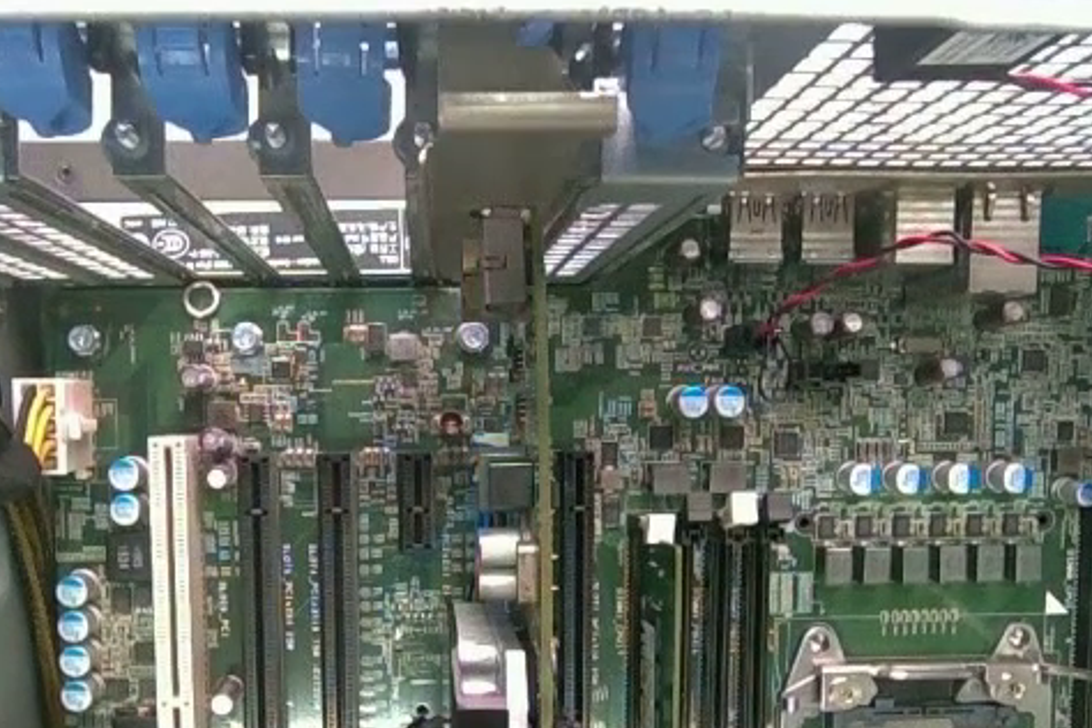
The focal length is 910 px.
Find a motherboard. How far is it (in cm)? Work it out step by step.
Location: (816, 503)
Edges: (59, 516), (1081, 593)
Size in pixels = sqrt((1081 - 59)^2 + (593 - 516)^2) = 1025 px
True size ≈ 27.5 cm
Depth = focal length * true size / size in pixels = 910 * 27.5 / 1025 = 24.4 cm
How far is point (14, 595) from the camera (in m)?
0.23
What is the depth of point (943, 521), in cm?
24.2
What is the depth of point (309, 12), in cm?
8.5
